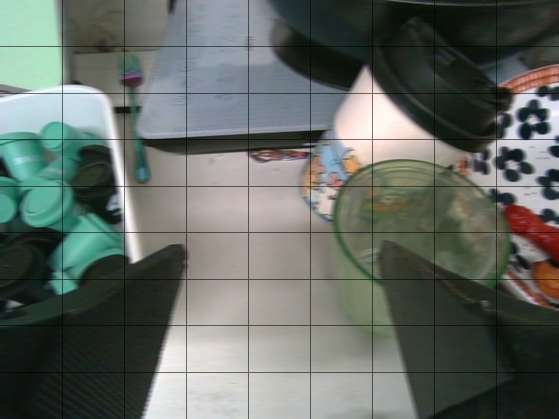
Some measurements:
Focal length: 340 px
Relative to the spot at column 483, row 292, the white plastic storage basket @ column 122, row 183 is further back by 12.2cm.
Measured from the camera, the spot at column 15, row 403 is 6.1cm away.
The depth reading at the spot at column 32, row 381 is 6.2cm.
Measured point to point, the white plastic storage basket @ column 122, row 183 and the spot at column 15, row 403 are 16.8cm apart.
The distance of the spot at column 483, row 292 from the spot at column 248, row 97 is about 25.1cm.
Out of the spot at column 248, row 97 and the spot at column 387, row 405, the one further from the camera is the spot at column 248, row 97.
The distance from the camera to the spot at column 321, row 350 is 21.5cm.
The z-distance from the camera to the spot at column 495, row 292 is 9.0cm.
